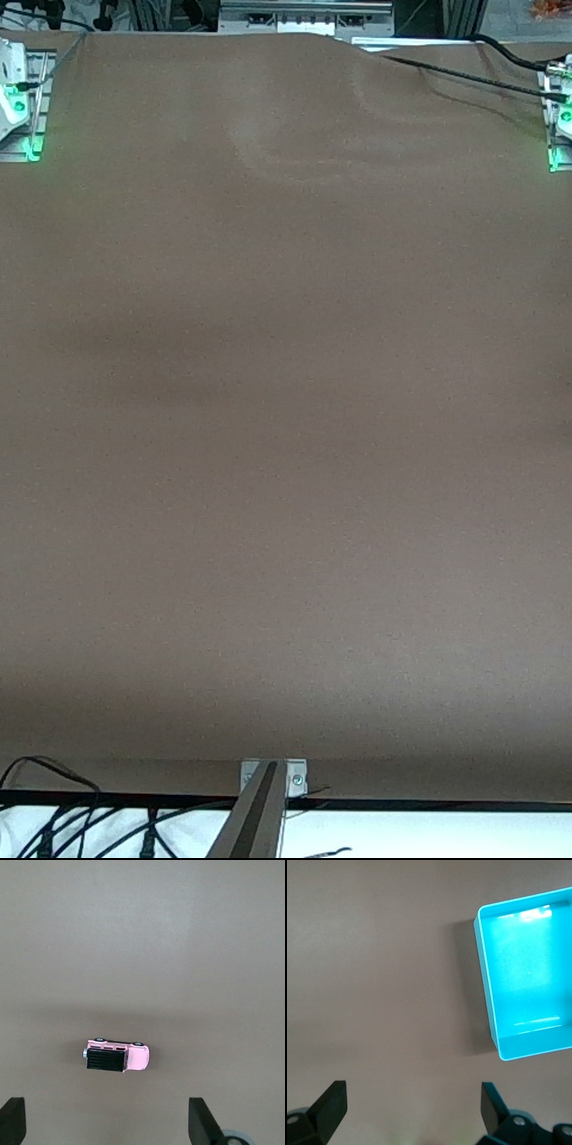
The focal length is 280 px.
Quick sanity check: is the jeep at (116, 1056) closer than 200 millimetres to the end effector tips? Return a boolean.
False
